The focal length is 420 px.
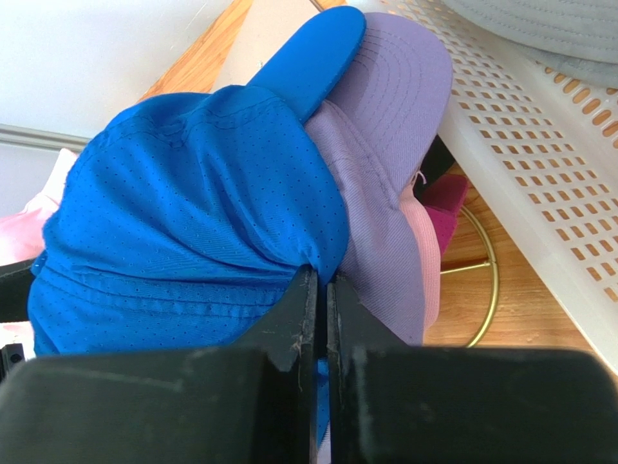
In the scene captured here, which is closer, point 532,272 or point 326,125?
point 326,125

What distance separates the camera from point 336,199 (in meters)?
0.133

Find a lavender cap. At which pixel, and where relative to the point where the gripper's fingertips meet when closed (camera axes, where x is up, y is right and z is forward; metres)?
(387,174), offset (0.037, 0.021, -0.003)

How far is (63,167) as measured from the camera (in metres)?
0.495

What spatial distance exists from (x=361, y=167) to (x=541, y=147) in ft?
0.461

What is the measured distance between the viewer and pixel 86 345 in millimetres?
138

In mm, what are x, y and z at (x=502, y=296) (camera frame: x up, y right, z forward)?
(-46, 137, 287)

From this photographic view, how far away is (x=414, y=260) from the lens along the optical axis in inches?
5.28

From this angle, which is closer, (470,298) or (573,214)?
(573,214)

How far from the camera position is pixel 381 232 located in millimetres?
134

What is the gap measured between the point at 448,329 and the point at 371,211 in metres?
0.218

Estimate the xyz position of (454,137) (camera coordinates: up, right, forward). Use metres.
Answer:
(0.048, 0.074, 0.205)

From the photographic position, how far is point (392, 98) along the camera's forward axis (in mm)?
158

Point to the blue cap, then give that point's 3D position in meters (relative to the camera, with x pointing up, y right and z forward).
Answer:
[184, 203], at (0.009, -0.040, 0.135)

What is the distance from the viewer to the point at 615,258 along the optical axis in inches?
7.29

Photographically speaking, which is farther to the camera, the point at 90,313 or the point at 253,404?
the point at 90,313

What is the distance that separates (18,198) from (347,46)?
93.8cm

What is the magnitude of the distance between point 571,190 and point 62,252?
23.1cm

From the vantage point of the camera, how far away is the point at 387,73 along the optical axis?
16.2 cm
